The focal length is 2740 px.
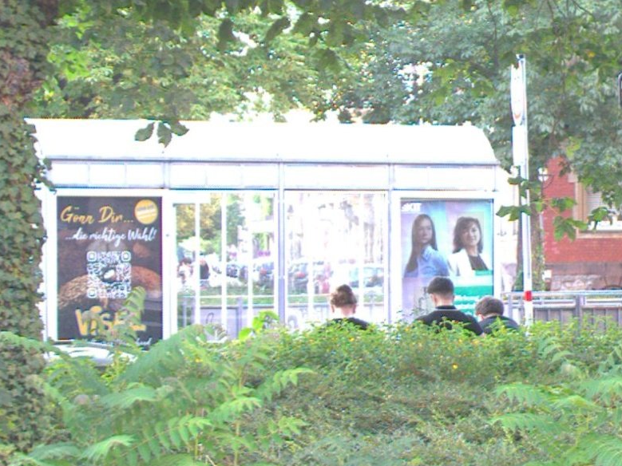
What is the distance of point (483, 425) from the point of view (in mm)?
13736

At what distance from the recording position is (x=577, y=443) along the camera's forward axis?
1334 centimetres

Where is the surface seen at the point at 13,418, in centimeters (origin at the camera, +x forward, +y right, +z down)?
(1353, -146, 91)

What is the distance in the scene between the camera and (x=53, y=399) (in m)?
13.9

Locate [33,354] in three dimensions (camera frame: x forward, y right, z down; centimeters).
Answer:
(1389, -140, 61)

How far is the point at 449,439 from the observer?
13305mm

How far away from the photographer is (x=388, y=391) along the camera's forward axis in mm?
15525

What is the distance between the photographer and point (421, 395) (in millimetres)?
14515

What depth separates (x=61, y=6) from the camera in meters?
14.2

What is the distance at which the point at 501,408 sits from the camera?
14368 mm

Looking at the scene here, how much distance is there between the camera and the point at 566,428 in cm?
1180

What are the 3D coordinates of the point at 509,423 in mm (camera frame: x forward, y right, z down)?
(13770, 1005, 955)
